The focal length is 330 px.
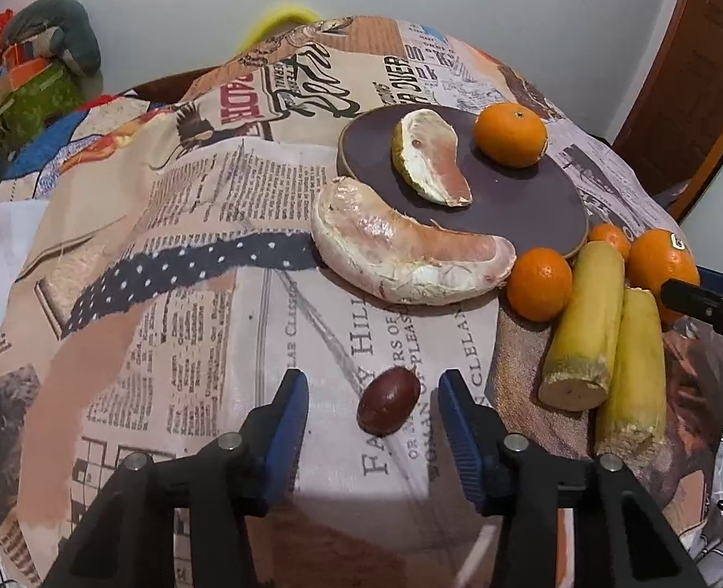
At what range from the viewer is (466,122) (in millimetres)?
266

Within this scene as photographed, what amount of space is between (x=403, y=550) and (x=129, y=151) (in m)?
0.342

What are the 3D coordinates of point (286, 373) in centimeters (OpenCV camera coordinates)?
(-2.7, 2.9, 11.6)

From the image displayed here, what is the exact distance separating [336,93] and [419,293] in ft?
0.999

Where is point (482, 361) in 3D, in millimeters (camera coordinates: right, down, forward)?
(53, 30, 139)

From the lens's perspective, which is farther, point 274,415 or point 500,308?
point 500,308

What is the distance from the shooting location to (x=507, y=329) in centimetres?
15.1

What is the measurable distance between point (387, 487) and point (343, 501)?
0.017 metres

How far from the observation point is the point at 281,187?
19.7 cm

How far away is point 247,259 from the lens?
154mm

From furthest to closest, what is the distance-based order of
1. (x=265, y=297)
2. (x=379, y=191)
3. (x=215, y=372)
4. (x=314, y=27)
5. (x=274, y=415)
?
1. (x=314, y=27)
2. (x=379, y=191)
3. (x=265, y=297)
4. (x=215, y=372)
5. (x=274, y=415)

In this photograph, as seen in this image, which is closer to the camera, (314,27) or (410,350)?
(410,350)

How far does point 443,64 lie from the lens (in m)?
0.458

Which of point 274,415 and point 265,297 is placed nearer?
point 274,415

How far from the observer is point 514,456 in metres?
0.067

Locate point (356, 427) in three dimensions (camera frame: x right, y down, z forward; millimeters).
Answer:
(-2, 50, 118)

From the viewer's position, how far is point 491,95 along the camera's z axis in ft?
1.231

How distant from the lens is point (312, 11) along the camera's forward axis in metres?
0.988

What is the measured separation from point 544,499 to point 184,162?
0.895 feet

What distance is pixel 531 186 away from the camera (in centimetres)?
23.6

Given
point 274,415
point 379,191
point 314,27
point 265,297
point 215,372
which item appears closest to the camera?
point 274,415

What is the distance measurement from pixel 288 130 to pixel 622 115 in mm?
2463

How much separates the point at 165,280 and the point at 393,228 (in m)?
0.115
